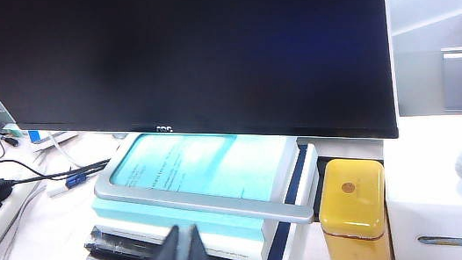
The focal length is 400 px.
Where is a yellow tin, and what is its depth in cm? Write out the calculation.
Position in the image: (353, 220)
Endpoints: (322, 227), (387, 221)
Apparent span = √((387 - 322)² + (227 - 221)²) = 65 px
True span ≈ 6.1 cm
Distance = focal length · true span / apparent span = 400 · 6.1 / 65 = 37.5 cm
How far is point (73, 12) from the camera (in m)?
0.42
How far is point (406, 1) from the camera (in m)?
0.54
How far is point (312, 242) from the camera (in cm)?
52.3
